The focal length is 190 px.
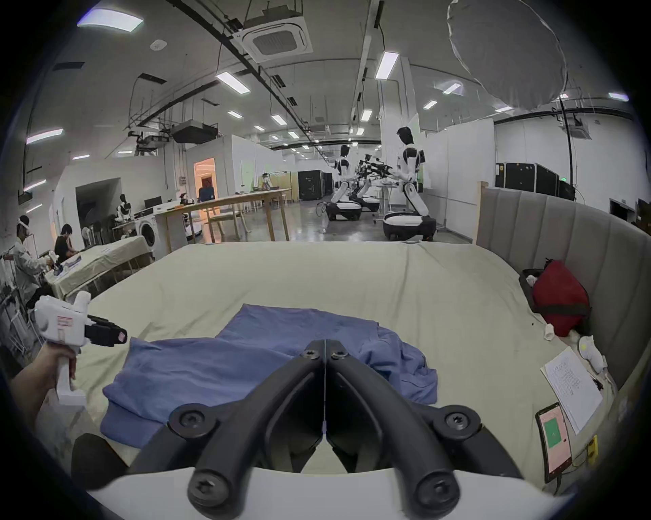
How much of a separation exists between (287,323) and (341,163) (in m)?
3.568

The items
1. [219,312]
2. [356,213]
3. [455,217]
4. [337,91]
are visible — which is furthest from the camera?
[337,91]

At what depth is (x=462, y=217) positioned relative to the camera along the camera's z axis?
239.9cm

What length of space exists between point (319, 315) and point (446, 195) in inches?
128.36

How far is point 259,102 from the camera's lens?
555.2 centimetres

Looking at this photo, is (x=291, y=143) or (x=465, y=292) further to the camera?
(x=291, y=143)

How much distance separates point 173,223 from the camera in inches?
85.78

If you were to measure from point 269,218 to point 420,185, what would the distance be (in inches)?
76.23

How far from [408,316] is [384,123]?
6047mm

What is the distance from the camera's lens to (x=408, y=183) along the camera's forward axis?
2189mm

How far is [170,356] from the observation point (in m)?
0.305

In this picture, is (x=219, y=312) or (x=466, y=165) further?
(x=466, y=165)

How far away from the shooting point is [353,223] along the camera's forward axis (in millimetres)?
3693

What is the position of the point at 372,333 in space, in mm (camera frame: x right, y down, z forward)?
(99, 154, 381)

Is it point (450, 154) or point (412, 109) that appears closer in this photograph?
point (450, 154)

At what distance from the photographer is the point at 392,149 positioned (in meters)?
4.800

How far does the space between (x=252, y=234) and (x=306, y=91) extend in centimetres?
650.4

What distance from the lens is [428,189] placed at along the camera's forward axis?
3.189 m

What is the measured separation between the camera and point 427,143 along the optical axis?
2.924 metres

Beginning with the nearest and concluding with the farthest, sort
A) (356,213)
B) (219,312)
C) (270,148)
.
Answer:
(219,312) < (356,213) < (270,148)

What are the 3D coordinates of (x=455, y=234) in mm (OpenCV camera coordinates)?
(2088, -425, 2637)

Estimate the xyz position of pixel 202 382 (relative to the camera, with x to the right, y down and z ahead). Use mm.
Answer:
(-229, 228, 264)

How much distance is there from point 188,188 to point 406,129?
7.925 meters
